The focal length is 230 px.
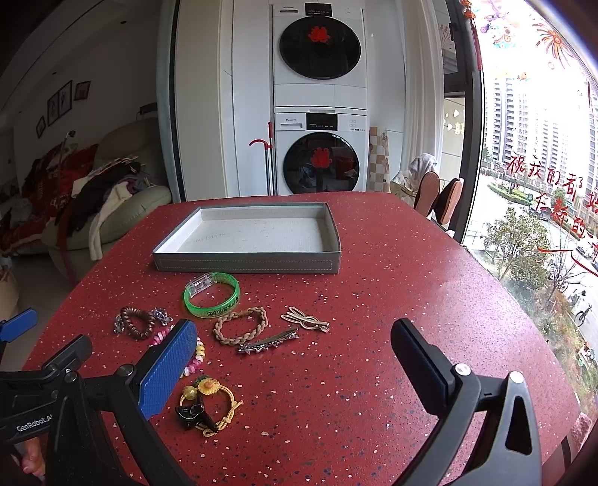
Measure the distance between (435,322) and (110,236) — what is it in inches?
50.95

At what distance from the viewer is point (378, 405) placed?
15.5cm

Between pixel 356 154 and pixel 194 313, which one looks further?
pixel 356 154

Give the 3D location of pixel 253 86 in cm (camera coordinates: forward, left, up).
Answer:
(113.6, 24.1, 104.5)

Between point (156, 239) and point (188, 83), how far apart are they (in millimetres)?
991

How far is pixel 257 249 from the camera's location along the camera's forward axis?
377mm

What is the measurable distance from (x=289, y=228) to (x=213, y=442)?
37.7 centimetres

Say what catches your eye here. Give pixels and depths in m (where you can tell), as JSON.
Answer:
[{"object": "gold clip", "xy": [305, 318], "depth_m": 0.247}, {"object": "green bangle", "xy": [212, 295]}, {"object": "sunflower hair tie", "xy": [207, 403]}, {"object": "empty grey tray", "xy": [246, 264], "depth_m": 0.315}, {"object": "braided tan bracelet", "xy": [241, 324]}, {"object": "brown coil hair tie", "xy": [138, 322]}]

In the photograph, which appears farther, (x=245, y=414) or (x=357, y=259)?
(x=357, y=259)

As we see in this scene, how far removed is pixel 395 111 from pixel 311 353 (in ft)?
5.61

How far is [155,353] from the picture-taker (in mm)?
73

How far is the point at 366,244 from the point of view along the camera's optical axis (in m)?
0.39

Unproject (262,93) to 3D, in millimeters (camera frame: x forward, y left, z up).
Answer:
(1161, 187, 999)

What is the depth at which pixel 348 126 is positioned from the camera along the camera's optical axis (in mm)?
1240

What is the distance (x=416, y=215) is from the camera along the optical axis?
512 millimetres

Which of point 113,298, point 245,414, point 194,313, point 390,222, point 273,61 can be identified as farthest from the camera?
point 273,61

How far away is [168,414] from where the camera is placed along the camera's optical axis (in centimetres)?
14.3

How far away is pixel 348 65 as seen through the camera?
1008mm
